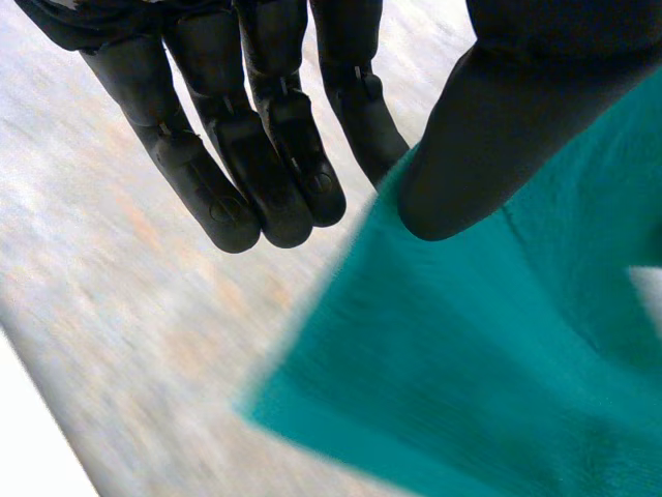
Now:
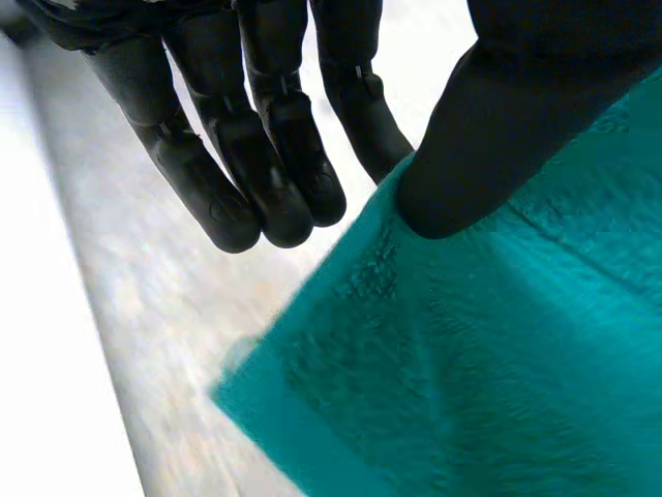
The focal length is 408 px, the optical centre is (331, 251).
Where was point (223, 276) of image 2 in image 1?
[46, 97]
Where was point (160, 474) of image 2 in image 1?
[2, 288]
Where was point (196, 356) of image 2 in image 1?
[25, 179]
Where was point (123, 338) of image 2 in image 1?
out of view
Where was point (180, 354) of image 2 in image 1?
[7, 178]
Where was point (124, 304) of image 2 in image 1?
out of view
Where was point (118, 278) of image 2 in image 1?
out of view
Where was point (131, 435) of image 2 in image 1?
out of view
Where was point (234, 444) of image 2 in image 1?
[75, 255]
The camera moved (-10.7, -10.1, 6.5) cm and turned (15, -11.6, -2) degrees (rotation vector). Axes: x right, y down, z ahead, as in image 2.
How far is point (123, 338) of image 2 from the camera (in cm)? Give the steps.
Same point in image 1: out of view, so can't triangulate
Depth ~ 58.6 cm
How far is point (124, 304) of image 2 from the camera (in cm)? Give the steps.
Same point in image 1: out of view, so can't triangulate
Depth ~ 60.5 cm
